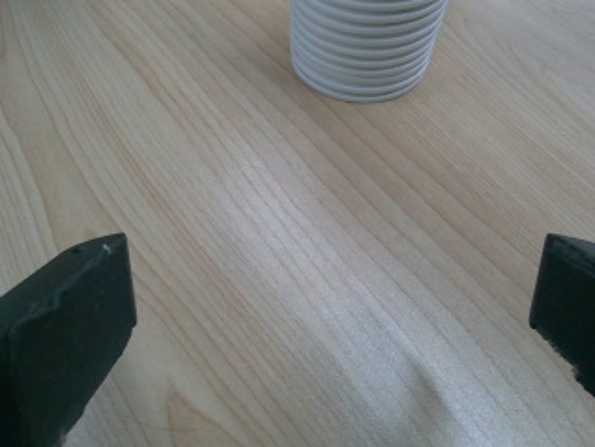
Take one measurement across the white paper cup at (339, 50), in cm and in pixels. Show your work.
Physical size ≈ 6.7 cm
Edges: (290, 50), (431, 50)
Size in pixels = 431 − 290 = 141 px
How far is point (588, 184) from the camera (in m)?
0.17
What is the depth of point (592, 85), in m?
0.21
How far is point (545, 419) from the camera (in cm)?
12.6
